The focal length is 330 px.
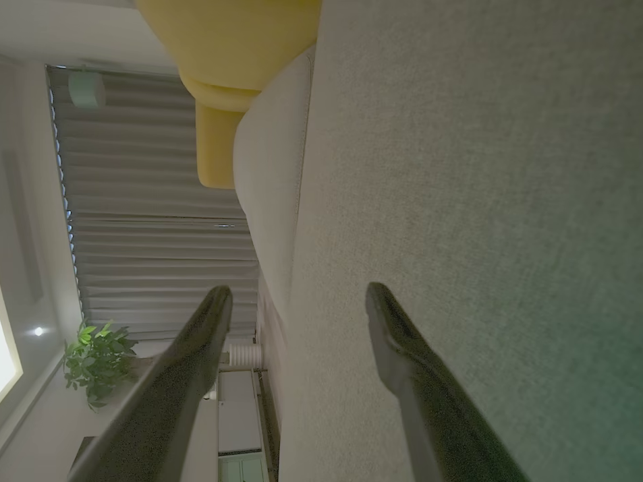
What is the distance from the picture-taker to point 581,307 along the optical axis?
0.313 ft

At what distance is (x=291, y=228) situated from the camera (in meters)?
0.626

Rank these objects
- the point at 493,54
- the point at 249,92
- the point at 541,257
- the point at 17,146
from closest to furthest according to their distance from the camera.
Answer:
the point at 541,257 → the point at 493,54 → the point at 249,92 → the point at 17,146

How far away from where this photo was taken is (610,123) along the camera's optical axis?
0.091m

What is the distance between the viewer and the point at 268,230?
2.376ft

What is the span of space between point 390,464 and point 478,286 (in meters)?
0.113

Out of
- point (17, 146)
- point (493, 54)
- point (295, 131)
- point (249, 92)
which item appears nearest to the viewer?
point (493, 54)

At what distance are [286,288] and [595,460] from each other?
0.596 m

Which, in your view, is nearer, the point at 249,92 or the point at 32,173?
the point at 249,92

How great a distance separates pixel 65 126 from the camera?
3.089 meters

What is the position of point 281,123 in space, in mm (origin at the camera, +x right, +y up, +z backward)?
(-79, 226, -653)

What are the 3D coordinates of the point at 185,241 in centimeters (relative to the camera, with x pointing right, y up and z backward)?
(-155.7, 0.1, -369.3)

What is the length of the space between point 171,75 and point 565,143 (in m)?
3.815

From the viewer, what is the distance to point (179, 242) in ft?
12.079

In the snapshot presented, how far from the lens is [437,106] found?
0.154 meters

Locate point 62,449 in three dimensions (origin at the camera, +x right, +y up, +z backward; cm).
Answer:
(-209.1, -168.1, -233.4)

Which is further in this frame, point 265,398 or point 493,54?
point 265,398

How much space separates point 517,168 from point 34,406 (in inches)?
158.51

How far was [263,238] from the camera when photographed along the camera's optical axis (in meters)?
0.787

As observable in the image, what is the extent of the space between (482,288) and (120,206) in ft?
13.040

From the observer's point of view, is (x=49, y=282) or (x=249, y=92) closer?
(x=249, y=92)

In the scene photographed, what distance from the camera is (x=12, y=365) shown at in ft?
9.175

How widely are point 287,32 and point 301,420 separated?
637 millimetres
